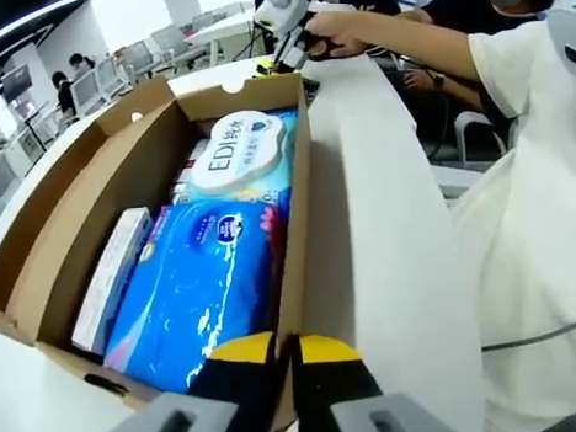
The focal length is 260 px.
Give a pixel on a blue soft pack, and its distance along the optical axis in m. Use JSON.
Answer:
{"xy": [197, 292], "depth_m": 0.137}

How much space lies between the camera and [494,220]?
0.200m

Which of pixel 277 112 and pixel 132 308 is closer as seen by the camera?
pixel 132 308

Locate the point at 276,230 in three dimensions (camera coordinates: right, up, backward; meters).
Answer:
(-0.007, -0.009, -0.167)

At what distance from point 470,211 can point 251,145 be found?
24.1cm

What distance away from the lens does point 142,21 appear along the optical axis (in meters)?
3.149

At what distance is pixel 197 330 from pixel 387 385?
125mm

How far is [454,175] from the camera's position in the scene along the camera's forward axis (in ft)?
1.220

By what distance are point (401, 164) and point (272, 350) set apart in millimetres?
243

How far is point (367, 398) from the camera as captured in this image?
60 mm

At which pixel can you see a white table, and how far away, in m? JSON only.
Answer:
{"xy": [389, 243], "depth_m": 0.206}

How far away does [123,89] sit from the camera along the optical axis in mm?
2730

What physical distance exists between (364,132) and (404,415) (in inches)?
12.48

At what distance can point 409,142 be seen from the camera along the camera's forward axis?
11.36 inches

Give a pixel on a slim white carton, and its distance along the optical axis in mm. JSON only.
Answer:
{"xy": [111, 281], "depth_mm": 141}

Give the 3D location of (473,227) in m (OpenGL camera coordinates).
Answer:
(0.194, -0.010, -0.220)

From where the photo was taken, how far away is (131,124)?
291 millimetres

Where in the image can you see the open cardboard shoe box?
(51, 255)

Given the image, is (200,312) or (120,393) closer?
(120,393)

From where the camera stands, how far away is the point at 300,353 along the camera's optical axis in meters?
0.093

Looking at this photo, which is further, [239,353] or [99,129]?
[99,129]
